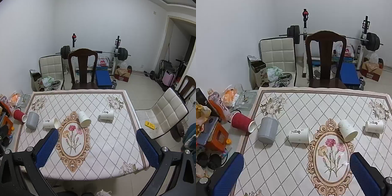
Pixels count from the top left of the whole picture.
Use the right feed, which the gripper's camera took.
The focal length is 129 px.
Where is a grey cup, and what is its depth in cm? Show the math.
Pixel: (268, 130)
Endpoints: (263, 143), (272, 116)
Apparent span = sqrt((272 - 263)^2 + (143 - 116)^2) = 28 px
Physical span: about 13.0 cm
Depth = focal length * physical span / apparent span = 129 * 13.0 / 28 = 59.9 cm
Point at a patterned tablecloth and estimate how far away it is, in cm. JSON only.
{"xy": [287, 183], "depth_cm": 47.1}
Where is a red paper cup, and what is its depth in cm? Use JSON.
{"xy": [242, 122], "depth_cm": 59.3}
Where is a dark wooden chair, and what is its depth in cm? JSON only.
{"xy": [325, 61], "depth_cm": 122.7}
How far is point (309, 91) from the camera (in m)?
0.79
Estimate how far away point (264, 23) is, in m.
1.30
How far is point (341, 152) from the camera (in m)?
0.54
